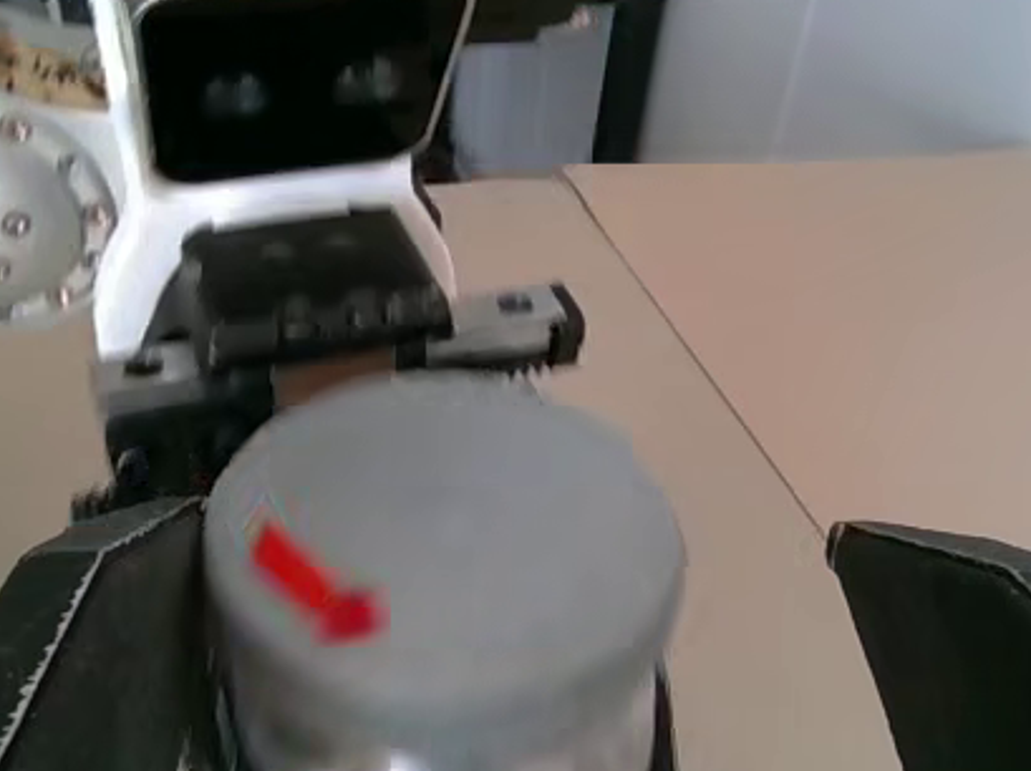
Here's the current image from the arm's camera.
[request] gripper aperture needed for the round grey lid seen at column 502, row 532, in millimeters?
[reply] 45 mm.
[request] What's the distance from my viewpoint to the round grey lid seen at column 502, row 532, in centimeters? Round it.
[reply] 10 cm.
